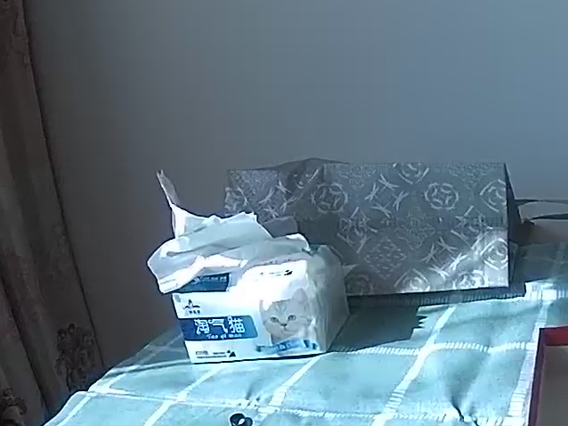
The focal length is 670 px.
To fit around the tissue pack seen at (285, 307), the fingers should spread 3 inches.
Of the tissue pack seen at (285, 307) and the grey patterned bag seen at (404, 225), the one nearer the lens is the tissue pack.
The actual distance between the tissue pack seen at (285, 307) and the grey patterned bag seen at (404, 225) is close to 6 inches.
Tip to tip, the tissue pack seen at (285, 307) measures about 6 inches.
